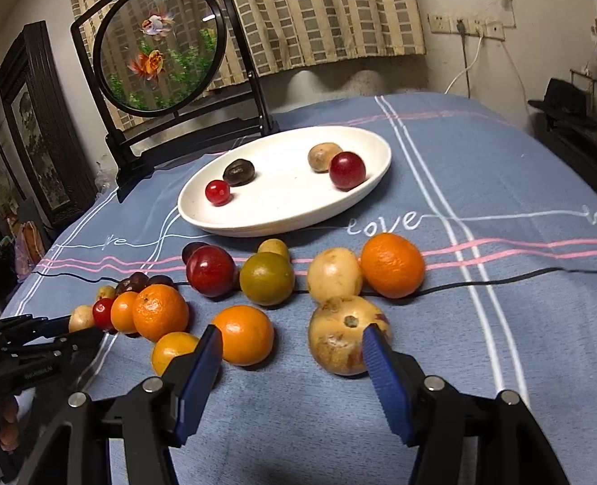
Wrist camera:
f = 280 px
Q1. Please report the distance between the lens and pixel <119, 289>. In inches, please. Number only.
A1. 9.1

Q2. What's the range from the camera to pixel <450, 318>? In inches, please. Number only.
A2. 5.7

Q3. Is pixel <101, 303> nearer the camera than pixel <177, 469>, or is it the reverse?
A3. pixel <177, 469>

Q4. What distance is pixel <360, 275> from the camera at? In inches, please. Number only.
A4. 6.6

Q5. Give me the depth of pixel <361, 50>. In inches, please. Number only.
A5. 29.3

Q6. how far pixel <361, 50> from pixel <119, 289>
In inches, please. Number only.
A6. 37.0

Q7. Where along the depth axis is pixel <300, 217>, counting from the camera? In inches, please. Number only.
A7. 8.6

